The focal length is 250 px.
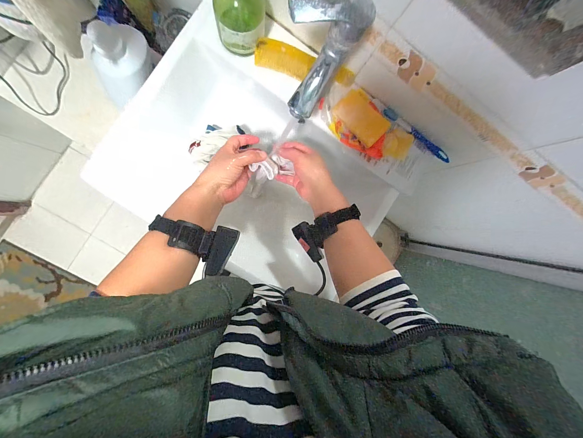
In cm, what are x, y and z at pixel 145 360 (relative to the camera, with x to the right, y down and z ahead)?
(-7.6, 7.3, 12.7)

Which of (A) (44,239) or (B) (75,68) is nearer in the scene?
(B) (75,68)

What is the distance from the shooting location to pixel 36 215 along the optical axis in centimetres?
108.3

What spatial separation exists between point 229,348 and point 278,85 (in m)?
0.51

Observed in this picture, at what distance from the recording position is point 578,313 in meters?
0.57

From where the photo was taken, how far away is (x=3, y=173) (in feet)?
3.01

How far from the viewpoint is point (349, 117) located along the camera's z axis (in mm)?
477

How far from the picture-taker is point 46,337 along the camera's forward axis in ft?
0.40

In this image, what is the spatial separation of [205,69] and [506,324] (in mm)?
1047

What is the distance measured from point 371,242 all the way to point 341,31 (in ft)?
0.93

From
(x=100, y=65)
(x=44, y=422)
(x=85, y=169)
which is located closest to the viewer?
(x=44, y=422)

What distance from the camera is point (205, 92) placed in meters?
0.50

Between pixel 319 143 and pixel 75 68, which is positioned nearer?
pixel 319 143

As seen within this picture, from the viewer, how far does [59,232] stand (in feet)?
3.73

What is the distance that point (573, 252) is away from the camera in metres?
0.63

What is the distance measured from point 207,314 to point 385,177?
450 millimetres

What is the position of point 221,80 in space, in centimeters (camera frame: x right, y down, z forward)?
(-14.3, -28.2, 50.2)

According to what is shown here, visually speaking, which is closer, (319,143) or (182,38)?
(182,38)

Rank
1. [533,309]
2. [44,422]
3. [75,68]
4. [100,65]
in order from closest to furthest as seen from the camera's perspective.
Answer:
[44,422], [100,65], [533,309], [75,68]

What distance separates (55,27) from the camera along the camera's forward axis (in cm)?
34.9

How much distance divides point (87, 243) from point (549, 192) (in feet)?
5.29

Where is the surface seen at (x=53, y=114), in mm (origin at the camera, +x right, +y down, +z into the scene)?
(-741, -325, 765)

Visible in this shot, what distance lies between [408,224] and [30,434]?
1.26 meters
